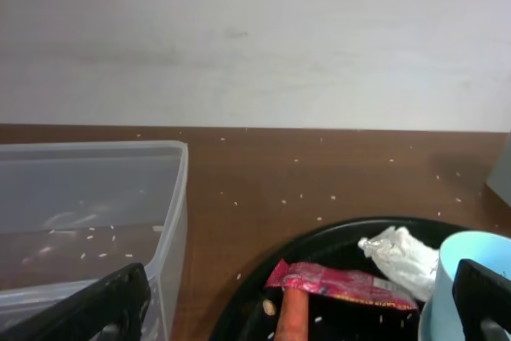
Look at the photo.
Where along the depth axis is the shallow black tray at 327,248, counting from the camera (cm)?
33.7 centimeters.
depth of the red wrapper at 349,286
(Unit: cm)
26.4 centimeters.
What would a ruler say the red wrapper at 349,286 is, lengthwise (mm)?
121 millimeters.
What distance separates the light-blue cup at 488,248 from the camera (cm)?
23.5 centimeters.
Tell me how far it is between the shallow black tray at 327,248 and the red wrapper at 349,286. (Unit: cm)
7.5 centimeters.
